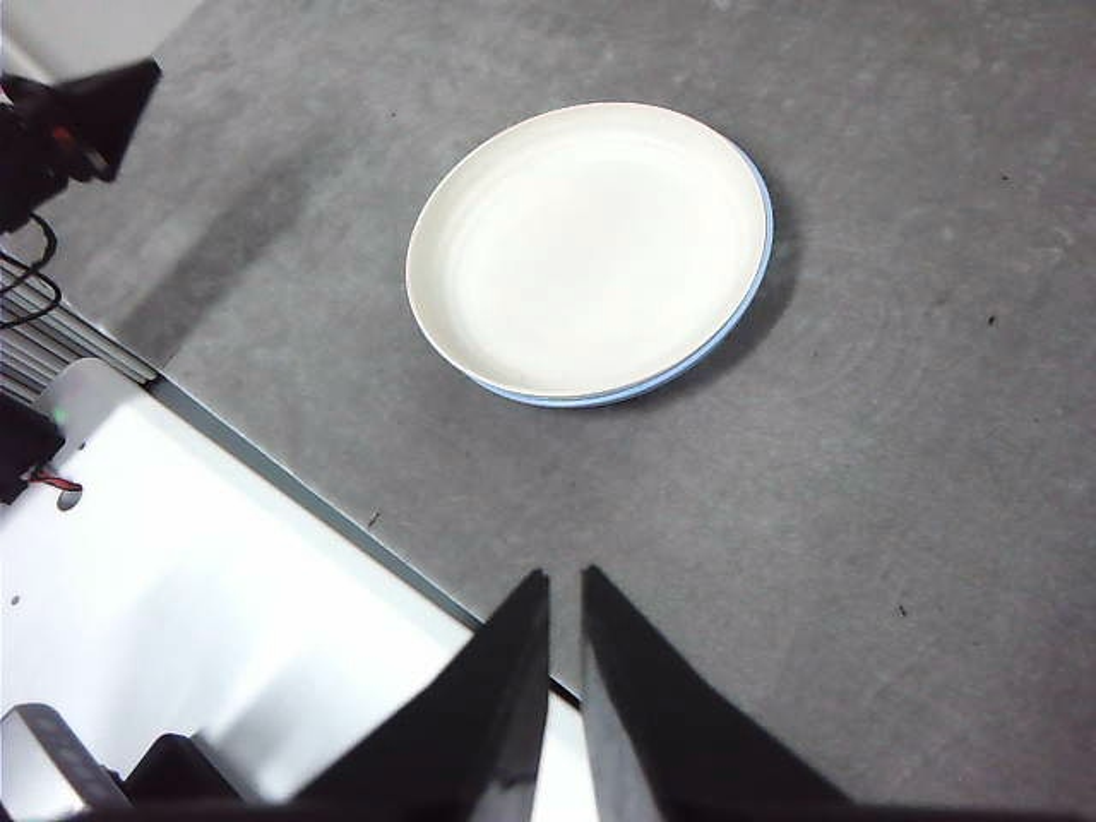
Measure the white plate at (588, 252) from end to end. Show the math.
True size ≈ 20.0 cm
Endpoints: (426, 335), (756, 170)
Apparent size = sqrt((756 - 426)^2 + (335 - 170)^2) = 369 px
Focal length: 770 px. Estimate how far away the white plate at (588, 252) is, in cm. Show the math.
Distance from the camera = focal length * true size / apparent size = 770 * 20.0 / 369 = 41.7 cm
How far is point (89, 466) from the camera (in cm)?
50.4
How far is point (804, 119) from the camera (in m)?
0.460
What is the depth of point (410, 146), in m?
0.556
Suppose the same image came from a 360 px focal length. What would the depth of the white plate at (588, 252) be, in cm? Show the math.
Distance from the camera = focal length * true size / apparent size = 360 * 20.0 / 369 = 19.5 cm
